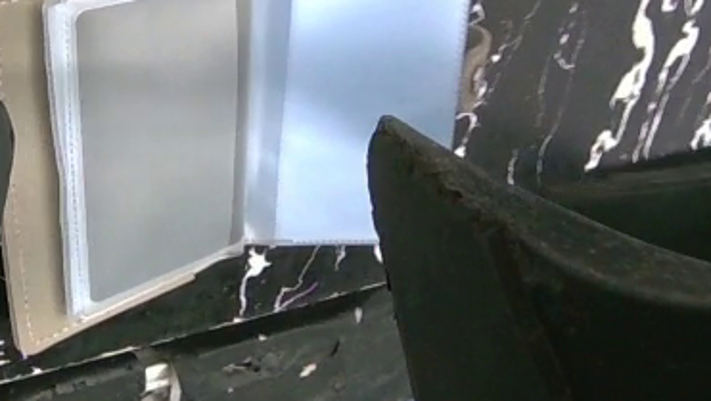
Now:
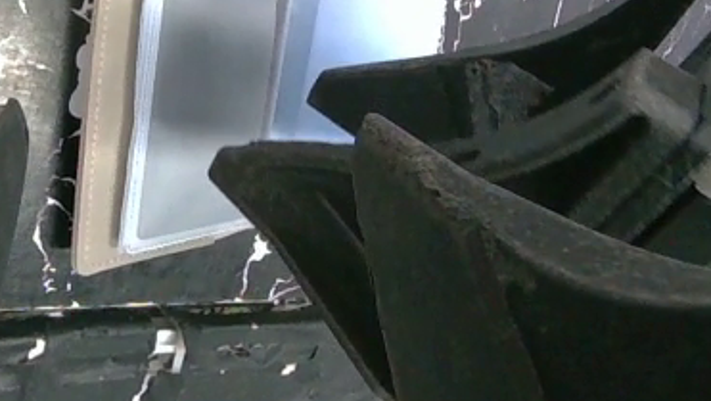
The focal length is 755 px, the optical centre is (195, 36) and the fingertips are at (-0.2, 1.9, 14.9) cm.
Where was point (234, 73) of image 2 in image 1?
[190, 87]
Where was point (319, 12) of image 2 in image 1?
out of view
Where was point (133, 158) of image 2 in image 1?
[67, 215]
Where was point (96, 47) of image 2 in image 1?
out of view
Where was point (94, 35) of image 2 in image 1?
out of view
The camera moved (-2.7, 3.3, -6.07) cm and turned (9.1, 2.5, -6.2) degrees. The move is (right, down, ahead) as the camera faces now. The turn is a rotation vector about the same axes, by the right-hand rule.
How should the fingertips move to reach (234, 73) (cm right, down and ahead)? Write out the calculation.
In image 1: (190, 87)
Lens distortion: small
Without the rotation = (190, 87) rotated by (-9.1, -2.5, 6.2) degrees = (144, 207)
Parallax in y = 207 − 73 = 134 px
Pixels from centre = 207 − 36 = 171 px
Depth = (focal length × move down − pixels from centre × move ahead) ÷ parallax = (755 × 3.3 − 171 × (-6.07)) ÷ 134 = (2491.5 − (-1037.97)) ÷ 134 = 3529.47 ÷ 134 = 26.3 cm
Right of the camera = (x − centre x) × depth ÷ focal length = (234 − 195) × 26.3 ÷ 755 = 1.4 cm
Down from the camera = (y − centre y) × depth ÷ focal length = (73 − 36) × 26.3 ÷ 755 = 1.3 cm
Offset = (right, down, depth) − fingertips = (1.4, 1.3, 26.3) − (-0.2, 1.9, 14.9) = (1.6, -0.6, 11.4) cm
Would the fingertips close on that exact spot? no
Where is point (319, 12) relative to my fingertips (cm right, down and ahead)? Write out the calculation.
In image 1: out of view, so can't triangulate
Depth ≈ 27.5 cm
Right of the camera = (x − centre x) × depth ÷ focal length = (319 − 195) × 27.5 ÷ 755 = 4.5 cm
Down from the camera = (y − centre y) × depth ÷ focal length = (12 − 36) × 27.5 ÷ 755 = -0.9 cm
Offset = (right, down, depth) − fingertips = (4.5, -0.9, 27.5) − (-0.2, 1.9, 14.9) = (4.7, -2.8, 12.6) cm
Would the fingertips close on that exact spot? no
